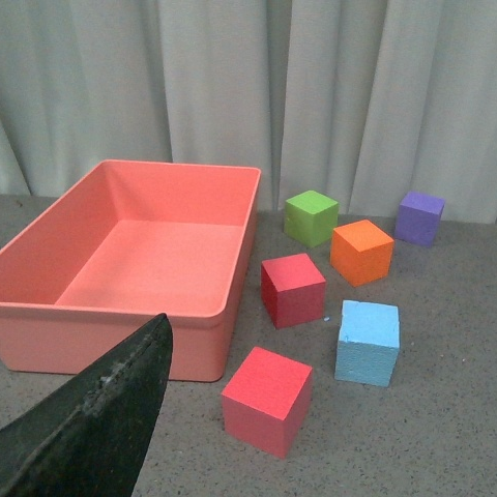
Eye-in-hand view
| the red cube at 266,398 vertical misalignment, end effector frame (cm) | down by 20.7 |
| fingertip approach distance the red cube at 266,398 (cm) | 16.2 |
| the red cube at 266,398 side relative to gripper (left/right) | left |
